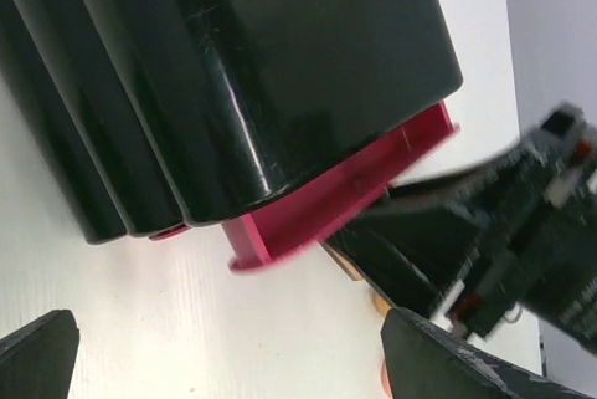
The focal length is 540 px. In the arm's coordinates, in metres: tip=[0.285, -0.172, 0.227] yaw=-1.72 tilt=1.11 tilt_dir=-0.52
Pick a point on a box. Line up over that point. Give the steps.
Box: at (247, 66)
Spot straight below the gripper: (24, 316)
Gap right in the picture ≈ 0.032 m
Gap up in the picture ≈ 0.094 m
Picture right, in the arm's axes = (cos(yaw), sin(yaw)) = (cos(-1.72), sin(-1.72)) = (-0.149, -0.989)
Picture up, in the arm's axes = (-sin(yaw), cos(yaw)) = (0.989, -0.149)
Move = gap right * picture right + gap up * picture up = 0.032 * (-0.149, -0.989) + 0.094 * (0.989, -0.149) = (0.088, -0.046) m
Target = tip + move = (0.285, -0.172) + (0.088, -0.046) = (0.373, -0.218) m
Length of the move = sqrt(0.088^2 + (-0.046)^2) = 0.099 m
Lined up before moving (within 0.02 m)? 0.099 >= 0.02, so no
